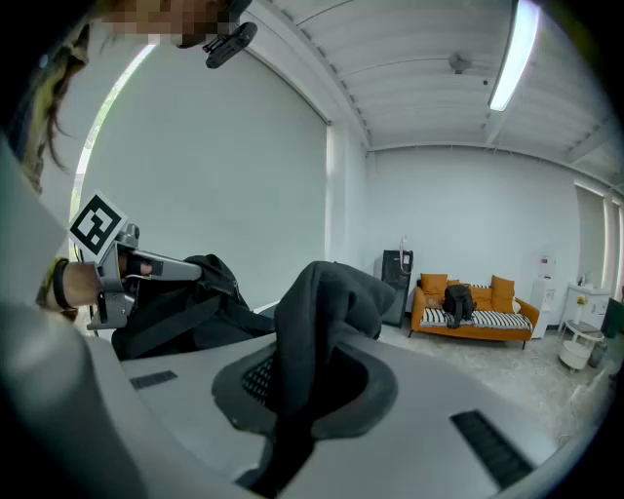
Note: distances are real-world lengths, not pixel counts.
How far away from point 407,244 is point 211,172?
2.05 metres

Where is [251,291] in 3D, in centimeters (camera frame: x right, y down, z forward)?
(-36.6, 22.7, 83.2)

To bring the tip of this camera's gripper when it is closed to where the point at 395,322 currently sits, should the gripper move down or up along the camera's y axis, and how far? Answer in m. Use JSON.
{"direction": "down", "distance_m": 0.856}

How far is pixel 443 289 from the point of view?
1502 mm

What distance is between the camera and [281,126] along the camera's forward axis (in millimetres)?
864

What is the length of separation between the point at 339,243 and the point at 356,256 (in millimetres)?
477

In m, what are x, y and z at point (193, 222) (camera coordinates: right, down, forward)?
(-0.525, -0.140, 0.542)

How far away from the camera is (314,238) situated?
4.428 feet

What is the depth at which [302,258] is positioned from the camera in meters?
1.23

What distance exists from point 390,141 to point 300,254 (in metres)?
2.22

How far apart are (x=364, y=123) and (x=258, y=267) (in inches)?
90.26

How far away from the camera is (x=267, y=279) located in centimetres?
93.3

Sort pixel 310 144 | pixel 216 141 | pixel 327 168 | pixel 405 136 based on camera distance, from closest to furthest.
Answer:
pixel 216 141 < pixel 310 144 < pixel 327 168 < pixel 405 136

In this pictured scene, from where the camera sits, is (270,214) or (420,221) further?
(420,221)

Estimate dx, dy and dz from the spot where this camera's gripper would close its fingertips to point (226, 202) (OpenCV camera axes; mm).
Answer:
(-425, -316, 556)

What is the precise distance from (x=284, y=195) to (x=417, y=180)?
1.98 meters

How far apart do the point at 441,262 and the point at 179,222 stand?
8.529ft

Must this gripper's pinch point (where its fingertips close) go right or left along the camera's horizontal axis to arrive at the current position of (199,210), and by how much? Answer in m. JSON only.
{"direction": "left", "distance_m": 0.502}

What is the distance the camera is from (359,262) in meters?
1.94

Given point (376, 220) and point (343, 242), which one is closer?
point (343, 242)

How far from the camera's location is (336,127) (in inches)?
52.97

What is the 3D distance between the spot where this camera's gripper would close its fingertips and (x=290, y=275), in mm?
1026

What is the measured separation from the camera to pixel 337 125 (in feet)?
4.38

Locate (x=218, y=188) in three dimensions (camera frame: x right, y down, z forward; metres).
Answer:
(-0.458, -0.323, 0.619)

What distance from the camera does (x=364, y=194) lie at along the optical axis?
195.1 cm

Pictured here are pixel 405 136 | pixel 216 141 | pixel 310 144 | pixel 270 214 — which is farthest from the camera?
pixel 405 136

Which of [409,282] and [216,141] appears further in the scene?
[409,282]
